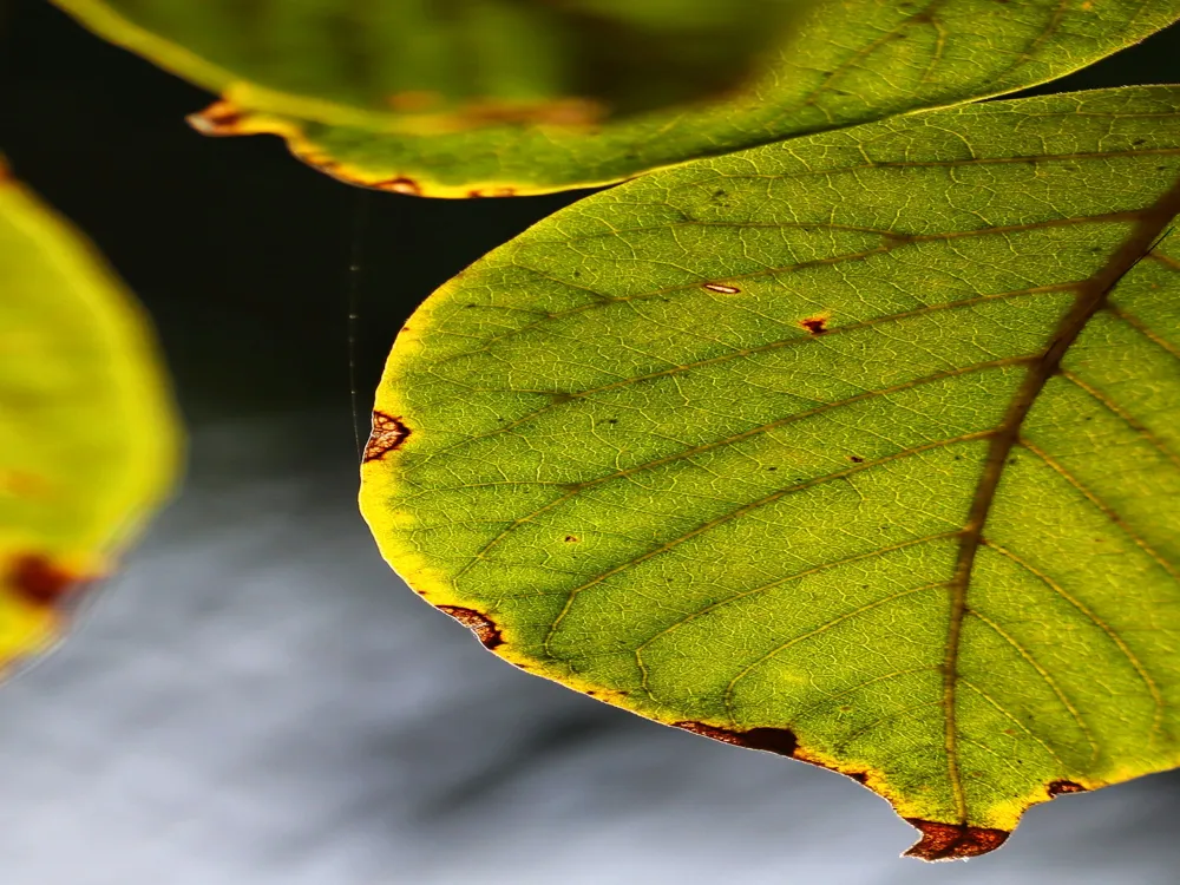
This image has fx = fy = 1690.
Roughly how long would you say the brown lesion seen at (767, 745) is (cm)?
Approximately 1.7 cm
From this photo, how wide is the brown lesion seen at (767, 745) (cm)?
Approximately 0.2 cm
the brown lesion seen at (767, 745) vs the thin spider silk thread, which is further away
The thin spider silk thread
